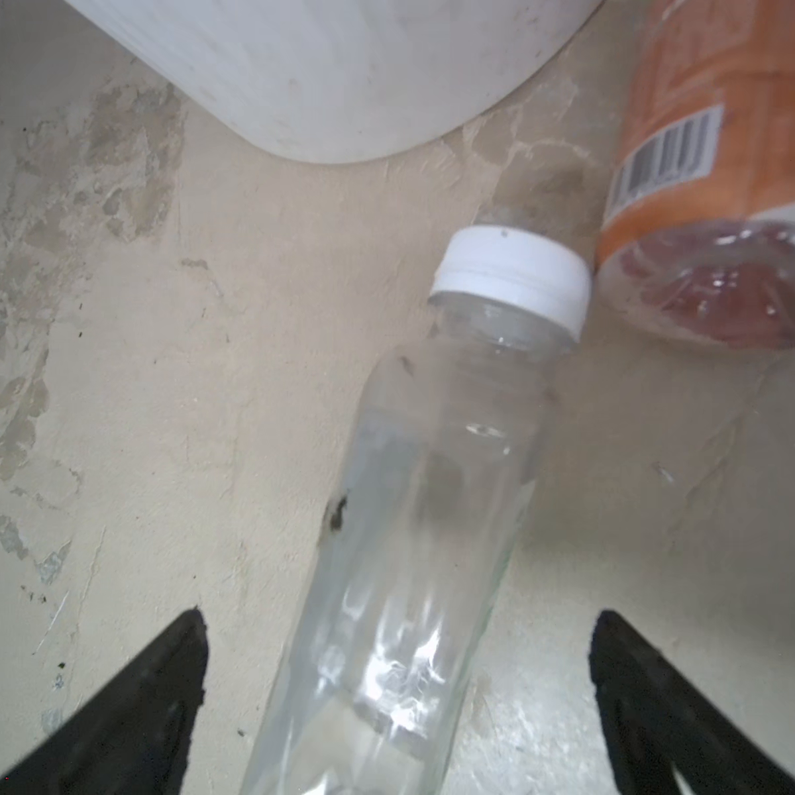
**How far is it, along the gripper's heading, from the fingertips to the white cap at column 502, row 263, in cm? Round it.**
4 centimeters in the pointing direction.

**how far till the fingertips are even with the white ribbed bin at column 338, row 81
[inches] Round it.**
Close to 4 inches.

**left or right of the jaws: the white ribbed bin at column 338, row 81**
Left.

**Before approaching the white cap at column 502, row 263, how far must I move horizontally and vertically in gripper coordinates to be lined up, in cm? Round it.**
Move the gripper 2 centimeters right and 7 centimeters up.

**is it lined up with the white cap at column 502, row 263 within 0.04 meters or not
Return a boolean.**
False

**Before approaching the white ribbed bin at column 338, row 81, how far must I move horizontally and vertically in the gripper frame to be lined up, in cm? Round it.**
Go 2 centimeters left and 10 centimeters up.

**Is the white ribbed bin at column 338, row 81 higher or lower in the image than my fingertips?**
In the image, the white ribbed bin at column 338, row 81 appears higher than the fingertips.

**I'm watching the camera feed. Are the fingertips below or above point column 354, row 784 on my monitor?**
In the photo, the fingertips are above point column 354, row 784.

